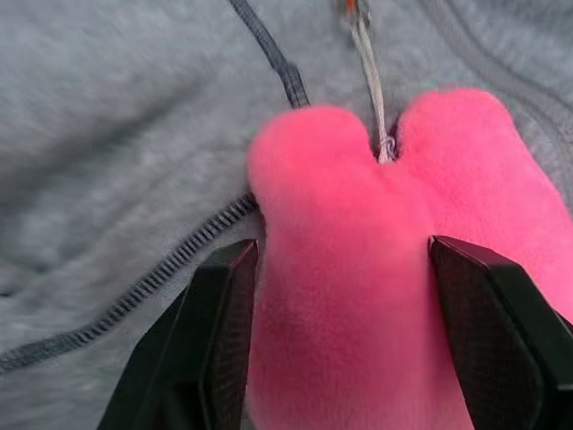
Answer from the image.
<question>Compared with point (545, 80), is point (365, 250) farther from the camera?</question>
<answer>no</answer>
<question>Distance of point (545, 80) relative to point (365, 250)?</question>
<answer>About 0.097 metres.</answer>
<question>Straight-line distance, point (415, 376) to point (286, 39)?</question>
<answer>About 0.101 metres.</answer>
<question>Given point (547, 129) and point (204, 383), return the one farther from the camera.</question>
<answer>Probably point (547, 129).</answer>
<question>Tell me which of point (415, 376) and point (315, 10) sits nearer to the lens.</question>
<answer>It looks like point (415, 376) is nearer.</answer>
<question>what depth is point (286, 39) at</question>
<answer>The camera is 0.130 metres from point (286, 39).</answer>
